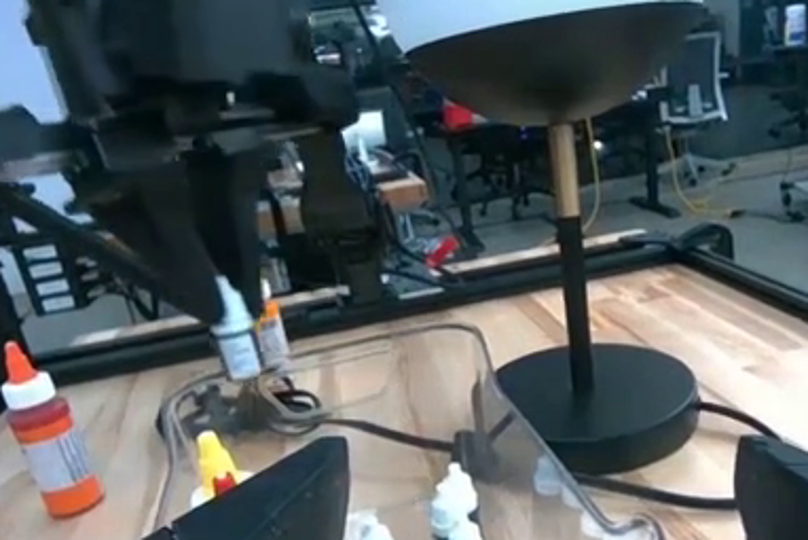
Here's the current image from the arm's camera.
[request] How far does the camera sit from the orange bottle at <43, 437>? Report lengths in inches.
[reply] 17.3 in
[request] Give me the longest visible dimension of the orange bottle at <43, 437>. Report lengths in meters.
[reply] 0.122 m
